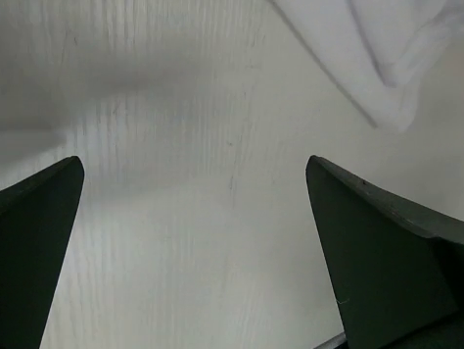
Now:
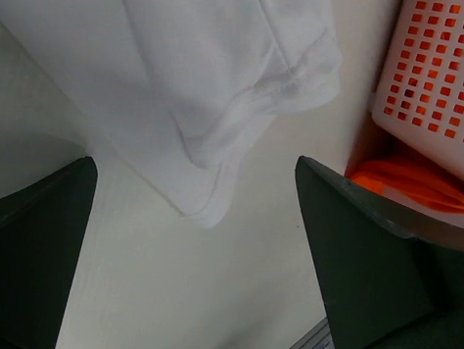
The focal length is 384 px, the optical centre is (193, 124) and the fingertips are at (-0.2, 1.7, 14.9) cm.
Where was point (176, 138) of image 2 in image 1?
[372, 66]
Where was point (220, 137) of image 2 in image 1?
[407, 63]
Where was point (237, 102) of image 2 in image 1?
[420, 34]
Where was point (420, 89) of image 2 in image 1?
out of view
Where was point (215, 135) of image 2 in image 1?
[403, 62]
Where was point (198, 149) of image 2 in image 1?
[389, 73]
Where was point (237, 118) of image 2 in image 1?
[420, 46]
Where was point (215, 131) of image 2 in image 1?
[403, 59]
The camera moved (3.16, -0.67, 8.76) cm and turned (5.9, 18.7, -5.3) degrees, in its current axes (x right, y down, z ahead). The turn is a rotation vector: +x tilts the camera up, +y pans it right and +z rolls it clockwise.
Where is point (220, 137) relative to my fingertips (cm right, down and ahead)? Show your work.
Same point in image 1: (407, 63)
Lens distortion: too large to triangulate
Depth by eye: about 19.0 cm
Right of the camera = (x - centre x) * depth / focal length = (220 - 193) * 19.0 / 384 = 1.3 cm
Down from the camera = (y - centre y) * depth / focal length = (137 - 124) * 19.0 / 384 = 0.6 cm
Offset = (right, down, depth) - fingertips = (1.3, 0.6, 19.0) - (-0.2, 1.7, 14.9) = (1.5, -1.1, 4.1) cm
Would closing now pinch that exact spot? no
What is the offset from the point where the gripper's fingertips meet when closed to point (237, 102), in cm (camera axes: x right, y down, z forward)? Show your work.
Same point in image 1: (420, 34)
Lens distortion: too large to triangulate
Depth by eye: about 19.1 cm
Right of the camera = (x - centre x) * depth / focal length = (237 - 193) * 19.1 / 384 = 2.2 cm
Down from the camera = (y - centre y) * depth / focal length = (102 - 124) * 19.1 / 384 = -1.1 cm
Offset = (right, down, depth) - fingertips = (2.2, -1.1, 19.1) - (-0.2, 1.7, 14.9) = (2.4, -2.8, 4.2) cm
Would closing now pinch that exact spot? no
